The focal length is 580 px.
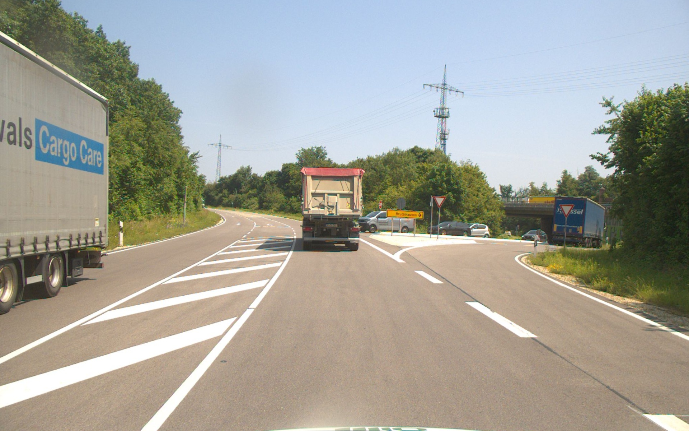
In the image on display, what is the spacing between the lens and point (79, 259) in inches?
473

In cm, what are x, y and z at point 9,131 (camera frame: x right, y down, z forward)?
(-505, -113, 859)

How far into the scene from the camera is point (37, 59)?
31.3 feet

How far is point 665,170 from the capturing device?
2144 cm

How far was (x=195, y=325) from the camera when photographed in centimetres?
782

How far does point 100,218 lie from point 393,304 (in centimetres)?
697

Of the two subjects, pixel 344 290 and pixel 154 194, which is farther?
pixel 154 194

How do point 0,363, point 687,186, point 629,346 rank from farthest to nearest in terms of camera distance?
point 687,186
point 629,346
point 0,363

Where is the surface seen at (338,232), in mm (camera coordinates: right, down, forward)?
(-542, 897, 26841)

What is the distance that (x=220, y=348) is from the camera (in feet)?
21.7

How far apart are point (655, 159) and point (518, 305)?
14513 mm

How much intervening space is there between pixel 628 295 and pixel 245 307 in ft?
28.6

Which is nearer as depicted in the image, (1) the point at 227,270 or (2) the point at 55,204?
(2) the point at 55,204

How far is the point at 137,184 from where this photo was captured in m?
45.4

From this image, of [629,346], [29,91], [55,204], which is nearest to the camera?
[629,346]

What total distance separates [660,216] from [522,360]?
59.3 ft

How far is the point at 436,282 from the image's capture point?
13.6 meters

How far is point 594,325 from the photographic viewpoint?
8.27 meters

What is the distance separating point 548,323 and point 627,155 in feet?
66.1

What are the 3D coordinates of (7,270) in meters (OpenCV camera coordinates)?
(-5.14, 0.84, 8.71)

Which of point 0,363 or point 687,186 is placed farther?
point 687,186

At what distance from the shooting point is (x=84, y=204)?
38.8 ft

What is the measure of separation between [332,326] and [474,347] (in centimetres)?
203
